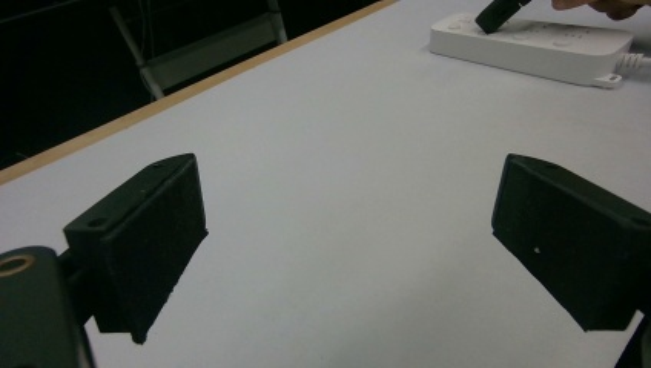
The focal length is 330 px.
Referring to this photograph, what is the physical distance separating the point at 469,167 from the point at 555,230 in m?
0.196

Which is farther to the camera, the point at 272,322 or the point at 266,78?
the point at 266,78

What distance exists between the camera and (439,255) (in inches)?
8.24

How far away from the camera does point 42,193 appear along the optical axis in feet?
1.159

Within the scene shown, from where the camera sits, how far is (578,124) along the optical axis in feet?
0.915

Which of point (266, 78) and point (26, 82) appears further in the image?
point (26, 82)

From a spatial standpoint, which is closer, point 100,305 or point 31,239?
point 100,305

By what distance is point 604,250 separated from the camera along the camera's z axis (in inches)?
2.62

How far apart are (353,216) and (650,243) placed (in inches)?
7.49

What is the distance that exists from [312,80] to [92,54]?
1.402 meters

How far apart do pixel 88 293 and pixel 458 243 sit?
7.90 inches

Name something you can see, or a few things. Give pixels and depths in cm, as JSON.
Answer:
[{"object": "strip", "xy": [530, 46], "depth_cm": 33.7}]

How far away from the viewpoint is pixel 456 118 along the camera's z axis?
1.042 ft

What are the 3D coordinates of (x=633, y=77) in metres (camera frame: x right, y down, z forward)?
(0.296, -0.101, 0.316)

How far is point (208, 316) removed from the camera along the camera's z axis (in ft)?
0.677

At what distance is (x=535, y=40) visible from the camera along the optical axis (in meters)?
0.342

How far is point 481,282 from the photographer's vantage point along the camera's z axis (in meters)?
0.191

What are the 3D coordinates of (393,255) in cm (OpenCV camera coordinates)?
(4.5, 4.7, 21.6)
